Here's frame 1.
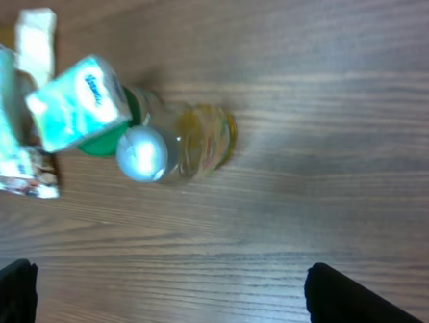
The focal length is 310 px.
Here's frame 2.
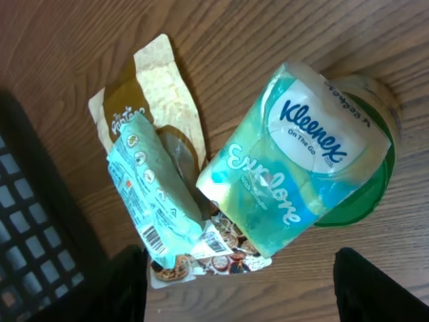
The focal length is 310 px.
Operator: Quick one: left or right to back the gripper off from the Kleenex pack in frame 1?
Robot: right
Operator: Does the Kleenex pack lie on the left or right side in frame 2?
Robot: right
